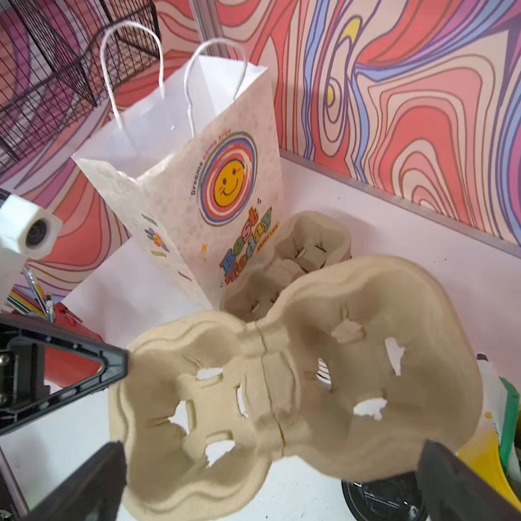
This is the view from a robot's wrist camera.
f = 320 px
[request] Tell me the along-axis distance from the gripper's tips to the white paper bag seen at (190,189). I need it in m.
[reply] 0.301 m
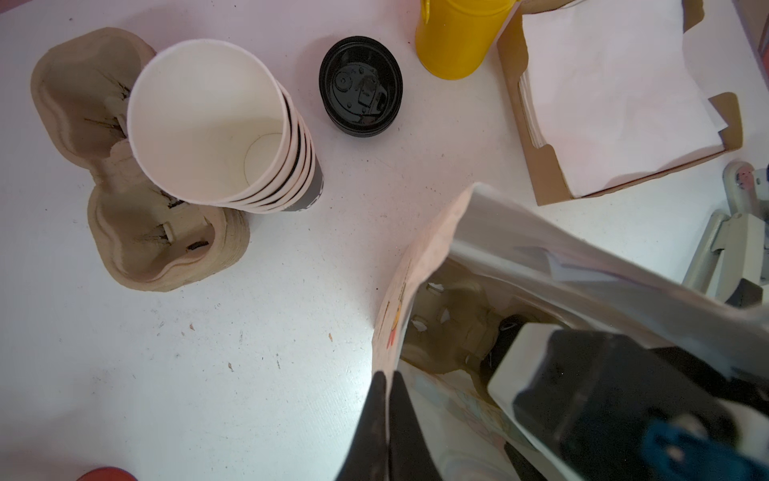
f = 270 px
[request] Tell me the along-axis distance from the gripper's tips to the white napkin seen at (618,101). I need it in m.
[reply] 0.280 m
